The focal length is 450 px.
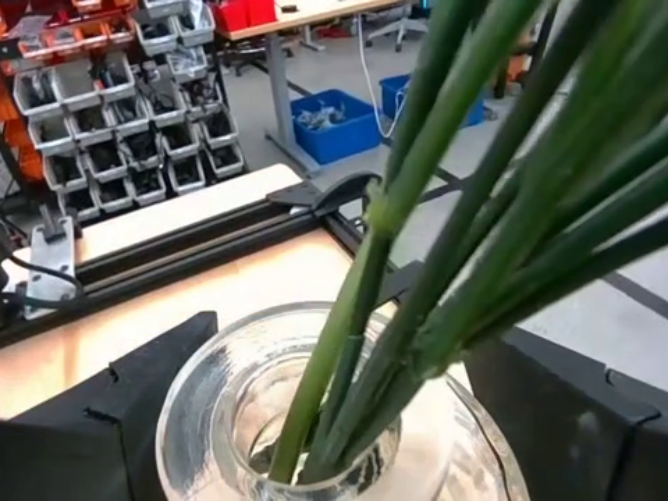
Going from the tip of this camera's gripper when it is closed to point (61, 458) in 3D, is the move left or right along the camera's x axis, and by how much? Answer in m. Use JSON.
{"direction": "left", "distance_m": 0.029}

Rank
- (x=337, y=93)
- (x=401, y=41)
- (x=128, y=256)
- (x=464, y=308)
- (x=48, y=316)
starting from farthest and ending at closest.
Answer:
(x=401, y=41) > (x=337, y=93) > (x=128, y=256) > (x=48, y=316) > (x=464, y=308)

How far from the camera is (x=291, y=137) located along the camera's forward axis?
2602 millimetres

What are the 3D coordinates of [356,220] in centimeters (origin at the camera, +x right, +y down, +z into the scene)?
(2.6, -3.6, 54.5)

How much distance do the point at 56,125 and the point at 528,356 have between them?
2.14m

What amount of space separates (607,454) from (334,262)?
1.387 feet

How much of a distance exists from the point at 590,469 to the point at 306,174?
2.42 meters

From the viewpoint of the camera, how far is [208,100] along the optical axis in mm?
2011

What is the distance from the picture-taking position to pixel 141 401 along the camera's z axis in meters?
0.06

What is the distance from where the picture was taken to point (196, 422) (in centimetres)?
7.9

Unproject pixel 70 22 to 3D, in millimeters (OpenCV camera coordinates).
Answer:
(-1048, -905, 1693)

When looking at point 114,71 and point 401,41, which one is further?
point 401,41

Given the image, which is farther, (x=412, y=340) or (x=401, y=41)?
(x=401, y=41)

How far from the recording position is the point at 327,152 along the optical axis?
8.158 feet

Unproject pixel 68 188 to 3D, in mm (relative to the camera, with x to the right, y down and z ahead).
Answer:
(-1185, -277, 1906)

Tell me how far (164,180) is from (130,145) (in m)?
0.22

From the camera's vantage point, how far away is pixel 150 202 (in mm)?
2055

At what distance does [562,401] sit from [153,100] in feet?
7.01

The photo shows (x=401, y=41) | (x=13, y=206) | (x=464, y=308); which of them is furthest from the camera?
(x=401, y=41)

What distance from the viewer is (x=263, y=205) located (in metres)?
0.55

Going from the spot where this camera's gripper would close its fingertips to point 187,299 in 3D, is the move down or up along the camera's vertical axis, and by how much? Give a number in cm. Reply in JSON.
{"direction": "down", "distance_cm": 3.2}

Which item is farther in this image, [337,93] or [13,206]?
[337,93]

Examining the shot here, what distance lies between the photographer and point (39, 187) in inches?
86.60

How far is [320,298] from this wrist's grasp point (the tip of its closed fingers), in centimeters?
33.6

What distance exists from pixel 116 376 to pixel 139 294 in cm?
43.6

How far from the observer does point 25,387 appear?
0.38 metres

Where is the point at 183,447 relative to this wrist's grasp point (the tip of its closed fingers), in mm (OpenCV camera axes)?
(-27, 14, -35)
